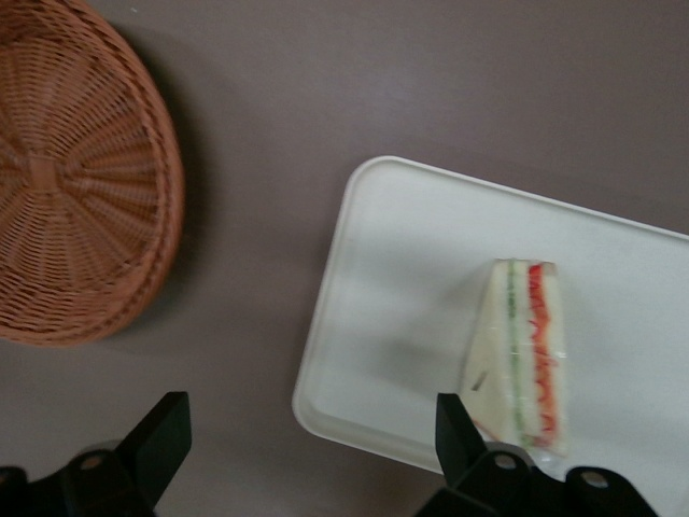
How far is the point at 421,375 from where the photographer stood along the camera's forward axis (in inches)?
14.96

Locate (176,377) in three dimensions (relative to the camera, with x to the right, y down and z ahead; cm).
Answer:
(-17.1, 11.3, 41.5)

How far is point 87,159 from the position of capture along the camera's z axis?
14.17 inches

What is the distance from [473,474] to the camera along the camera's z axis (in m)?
0.099

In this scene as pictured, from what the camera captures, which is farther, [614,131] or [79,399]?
[79,399]

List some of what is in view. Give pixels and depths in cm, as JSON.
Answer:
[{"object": "basket", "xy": [66, 183], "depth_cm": 36.8}, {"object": "sandwich", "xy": [521, 355], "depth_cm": 29.8}]

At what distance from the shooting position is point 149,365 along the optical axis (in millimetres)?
415

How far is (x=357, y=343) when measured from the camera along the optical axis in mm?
381

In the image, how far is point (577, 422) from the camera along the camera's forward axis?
14.61 inches

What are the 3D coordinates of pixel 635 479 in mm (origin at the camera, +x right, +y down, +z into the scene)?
(260, 195, 375)

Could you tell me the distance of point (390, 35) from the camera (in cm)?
32.1

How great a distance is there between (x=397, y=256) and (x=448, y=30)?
17.9cm

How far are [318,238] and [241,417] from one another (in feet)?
0.654

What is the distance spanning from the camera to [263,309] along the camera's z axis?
1.265 feet

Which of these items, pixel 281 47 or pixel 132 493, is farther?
pixel 281 47

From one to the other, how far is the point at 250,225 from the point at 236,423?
20.2 centimetres

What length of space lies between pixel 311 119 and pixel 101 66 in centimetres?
17.6

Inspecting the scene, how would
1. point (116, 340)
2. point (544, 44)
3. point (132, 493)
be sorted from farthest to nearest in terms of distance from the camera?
point (116, 340), point (544, 44), point (132, 493)
